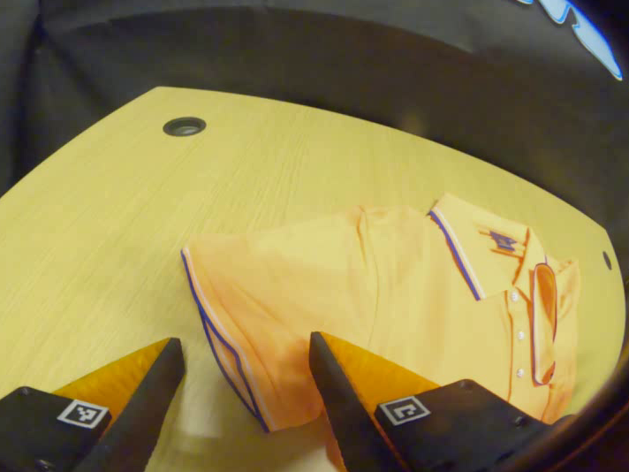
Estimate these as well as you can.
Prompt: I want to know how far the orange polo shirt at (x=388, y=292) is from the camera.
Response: ~20.7 centimeters

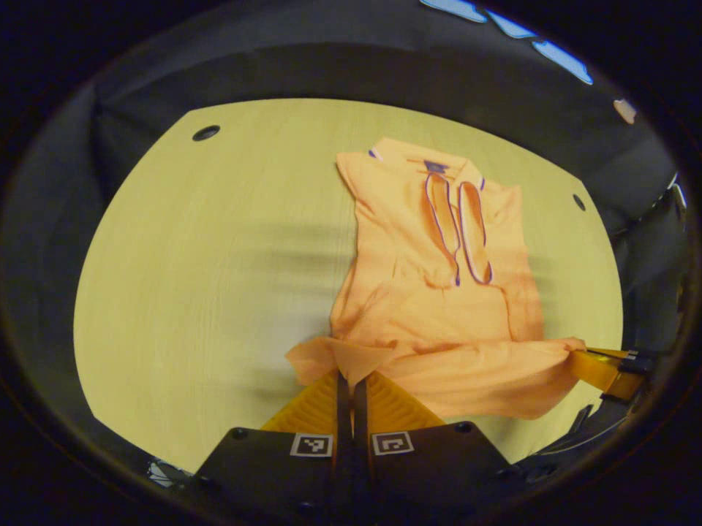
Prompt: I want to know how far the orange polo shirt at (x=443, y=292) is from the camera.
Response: ~24.5 centimeters

